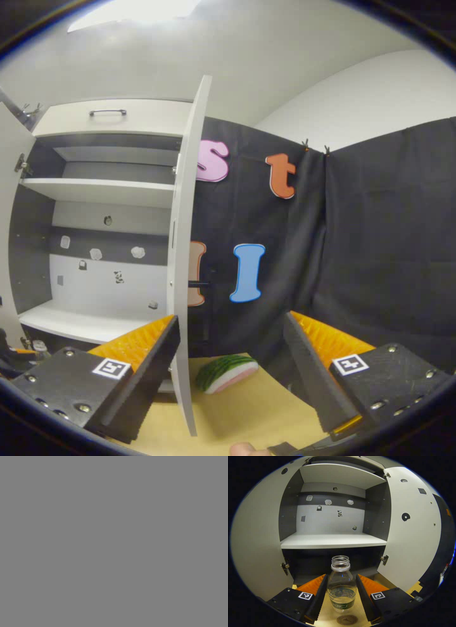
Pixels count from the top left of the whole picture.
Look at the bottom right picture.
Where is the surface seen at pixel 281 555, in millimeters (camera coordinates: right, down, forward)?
(-197, 50, 187)

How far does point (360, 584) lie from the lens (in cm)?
10.5

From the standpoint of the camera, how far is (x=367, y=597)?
0.065 meters

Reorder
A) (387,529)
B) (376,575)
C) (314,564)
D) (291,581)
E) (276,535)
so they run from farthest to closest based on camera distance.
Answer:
(376,575) → (314,564) → (387,529) → (291,581) → (276,535)

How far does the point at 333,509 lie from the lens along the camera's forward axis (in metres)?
0.452

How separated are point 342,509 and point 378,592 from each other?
0.510 meters

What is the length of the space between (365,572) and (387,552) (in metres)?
0.155

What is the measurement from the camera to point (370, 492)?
41.3 centimetres

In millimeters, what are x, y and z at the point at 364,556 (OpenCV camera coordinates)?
(155, 117, 494)

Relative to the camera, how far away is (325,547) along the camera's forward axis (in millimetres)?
228

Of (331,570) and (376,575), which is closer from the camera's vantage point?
(331,570)

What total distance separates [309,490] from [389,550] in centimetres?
60.1

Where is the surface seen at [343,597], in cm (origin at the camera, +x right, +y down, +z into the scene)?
(0.3, 12.2, 10.8)

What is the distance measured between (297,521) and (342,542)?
1.179 ft

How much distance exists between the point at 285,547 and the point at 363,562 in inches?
15.77

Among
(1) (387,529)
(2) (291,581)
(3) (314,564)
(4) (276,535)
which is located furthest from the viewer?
(3) (314,564)

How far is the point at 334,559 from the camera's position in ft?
0.413

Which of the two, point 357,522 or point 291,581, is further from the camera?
point 357,522

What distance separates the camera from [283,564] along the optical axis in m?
0.182

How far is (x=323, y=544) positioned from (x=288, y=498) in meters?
0.281

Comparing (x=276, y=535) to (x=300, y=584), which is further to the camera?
(x=300, y=584)

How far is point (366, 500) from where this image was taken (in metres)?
0.473

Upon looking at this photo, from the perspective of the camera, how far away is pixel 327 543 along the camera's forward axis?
0.772ft
